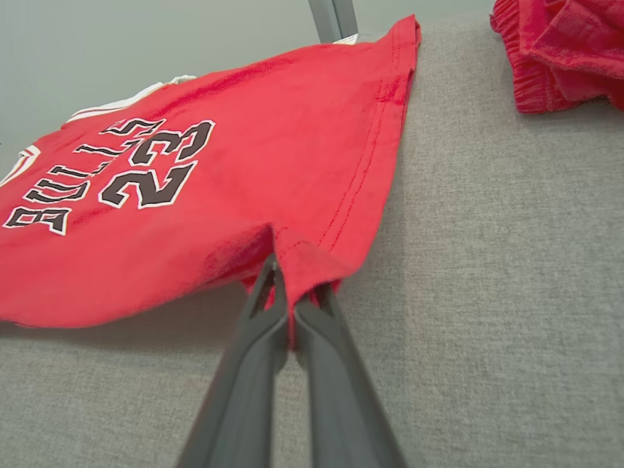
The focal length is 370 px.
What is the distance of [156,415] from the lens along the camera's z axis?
0.155m

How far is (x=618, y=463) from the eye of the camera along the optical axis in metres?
0.109

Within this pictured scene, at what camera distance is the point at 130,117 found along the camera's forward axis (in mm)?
347

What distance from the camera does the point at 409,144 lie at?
8.26 inches

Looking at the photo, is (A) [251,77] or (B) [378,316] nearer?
(B) [378,316]

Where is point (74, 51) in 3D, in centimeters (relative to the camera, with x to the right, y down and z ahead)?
(-49.3, -38.1, 71.4)

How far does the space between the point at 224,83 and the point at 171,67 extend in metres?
0.478

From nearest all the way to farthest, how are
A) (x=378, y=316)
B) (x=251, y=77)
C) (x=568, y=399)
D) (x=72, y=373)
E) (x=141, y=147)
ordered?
(x=568, y=399), (x=378, y=316), (x=72, y=373), (x=141, y=147), (x=251, y=77)

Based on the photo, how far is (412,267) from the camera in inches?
6.38

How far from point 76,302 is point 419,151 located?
0.647 ft

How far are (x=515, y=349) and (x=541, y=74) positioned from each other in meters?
0.127

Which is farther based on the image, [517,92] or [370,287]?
[517,92]

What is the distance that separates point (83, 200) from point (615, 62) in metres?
0.314

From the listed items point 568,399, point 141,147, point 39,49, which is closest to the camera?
point 568,399

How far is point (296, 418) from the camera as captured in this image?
5.44 inches

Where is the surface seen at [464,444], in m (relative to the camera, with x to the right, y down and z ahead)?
(0.048, 0.067, 0.122)

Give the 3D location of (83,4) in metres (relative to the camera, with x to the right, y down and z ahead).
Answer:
(-0.424, -0.431, 0.637)

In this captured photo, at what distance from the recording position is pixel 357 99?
23.9 cm

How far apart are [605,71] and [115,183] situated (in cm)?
28.9

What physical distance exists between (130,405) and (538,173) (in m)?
0.213

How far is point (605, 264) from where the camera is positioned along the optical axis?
5.59 inches

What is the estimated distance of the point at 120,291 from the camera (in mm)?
175

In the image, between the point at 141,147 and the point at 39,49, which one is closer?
the point at 141,147
